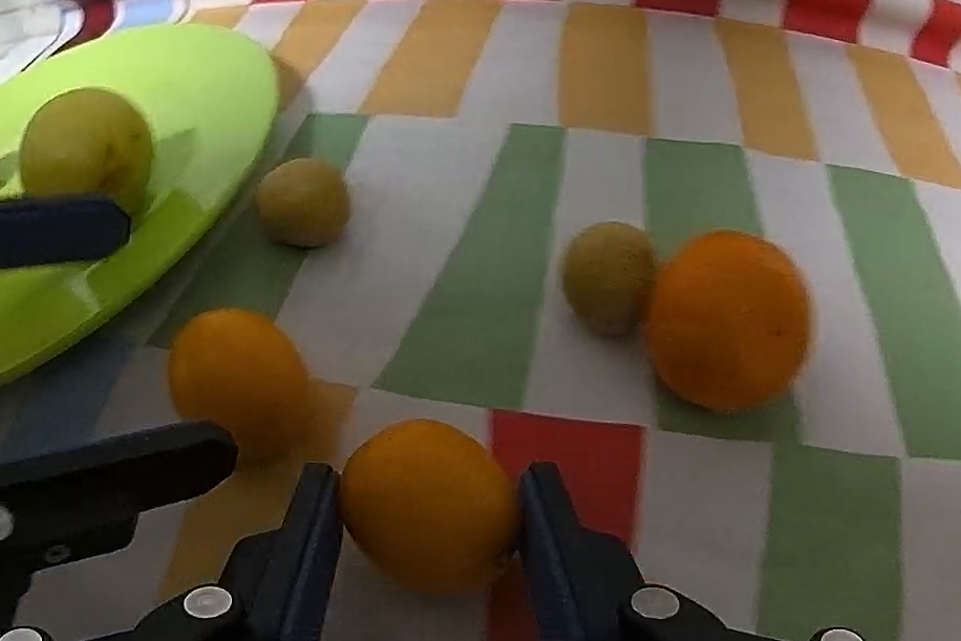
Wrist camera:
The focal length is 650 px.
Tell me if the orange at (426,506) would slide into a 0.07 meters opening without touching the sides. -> yes
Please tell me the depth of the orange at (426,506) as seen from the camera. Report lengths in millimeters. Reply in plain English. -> In this image, the depth of the orange at (426,506) is roughly 104 millimeters.
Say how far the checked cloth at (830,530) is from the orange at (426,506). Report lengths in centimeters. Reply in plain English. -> The checked cloth at (830,530) and the orange at (426,506) sit about 9.5 centimeters from each other.
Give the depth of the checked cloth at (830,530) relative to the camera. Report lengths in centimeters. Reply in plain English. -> The distance from the camera to the checked cloth at (830,530) is 12.1 centimeters.
